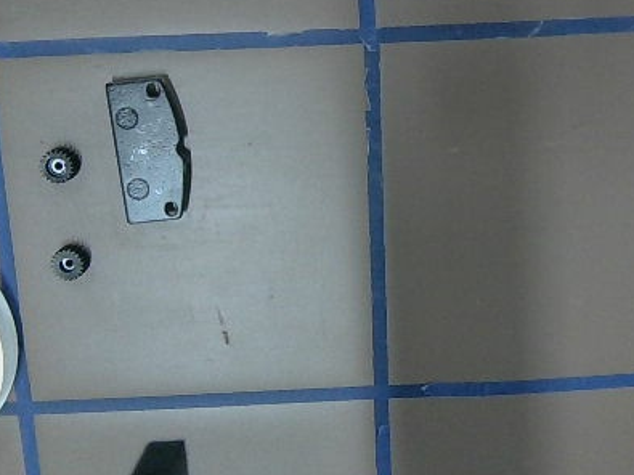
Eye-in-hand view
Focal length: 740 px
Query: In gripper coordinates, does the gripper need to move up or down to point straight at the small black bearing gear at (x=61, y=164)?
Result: up
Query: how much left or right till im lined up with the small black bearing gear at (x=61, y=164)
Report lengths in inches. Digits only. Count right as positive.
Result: -7.8
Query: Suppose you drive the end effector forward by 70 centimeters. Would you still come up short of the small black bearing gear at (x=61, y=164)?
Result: No
